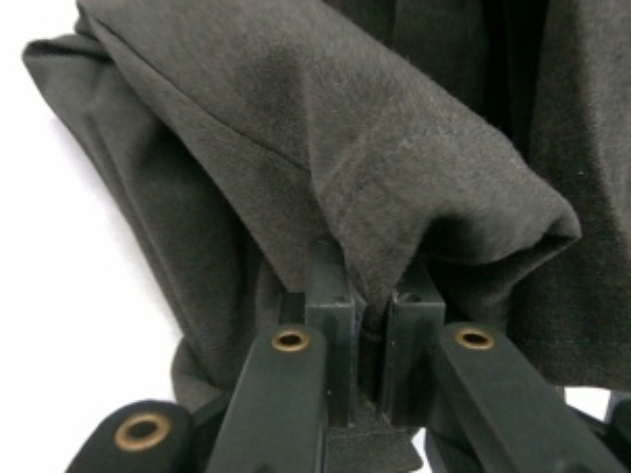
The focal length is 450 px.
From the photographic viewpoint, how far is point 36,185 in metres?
0.185

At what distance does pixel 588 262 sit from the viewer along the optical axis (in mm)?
90

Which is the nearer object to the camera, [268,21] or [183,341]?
[268,21]

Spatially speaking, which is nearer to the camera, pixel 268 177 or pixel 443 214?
pixel 443 214

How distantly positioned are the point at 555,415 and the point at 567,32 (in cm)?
6.9

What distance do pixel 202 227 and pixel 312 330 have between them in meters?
0.098

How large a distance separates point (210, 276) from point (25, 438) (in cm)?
7.9

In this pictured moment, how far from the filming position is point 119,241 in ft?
0.621

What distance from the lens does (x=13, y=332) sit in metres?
0.158

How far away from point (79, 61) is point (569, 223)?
17.6 centimetres

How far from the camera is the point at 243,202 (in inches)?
4.43

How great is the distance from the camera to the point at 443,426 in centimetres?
7.0

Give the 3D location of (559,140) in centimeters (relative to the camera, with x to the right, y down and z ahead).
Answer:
(4.8, -1.9, 8.9)

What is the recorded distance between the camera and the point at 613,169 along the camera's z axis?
0.286 ft

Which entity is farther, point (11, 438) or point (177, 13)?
point (11, 438)

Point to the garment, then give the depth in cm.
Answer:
[418,185], 7.5 cm

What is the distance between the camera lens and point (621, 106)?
0.299 feet

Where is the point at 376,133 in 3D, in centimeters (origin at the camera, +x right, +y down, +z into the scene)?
(1.1, -1.8, 8.0)
